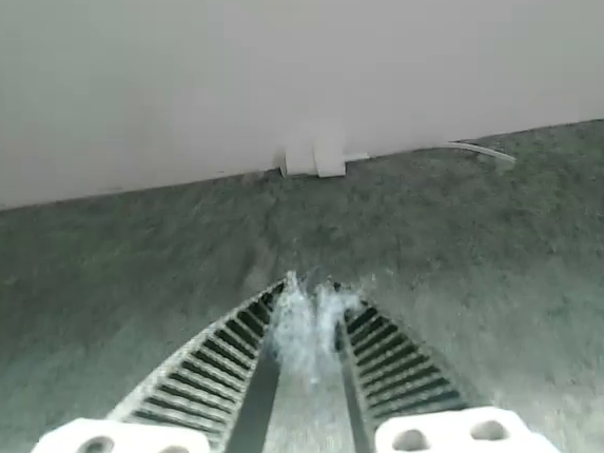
The pale wall seen at (x=289, y=56) sits 25.9 centimeters from the camera.
The depth at the point at (x=123, y=179) is 31.7 centimeters.
The point at (x=513, y=242) sits 26.2 centimeters from the camera.
Along the camera's viewing axis, the point at (x=198, y=136) is 29.5 centimeters out.
A straight line from the point at (x=513, y=242) to the pale wall seen at (x=289, y=56) would be 16.0 centimeters long.
The depth of the point at (x=192, y=127) exceeds that of the point at (x=148, y=440) by 21.5 centimeters.
As the crow flies, the point at (x=123, y=179) to the point at (x=553, y=48) is 27.6 centimeters.
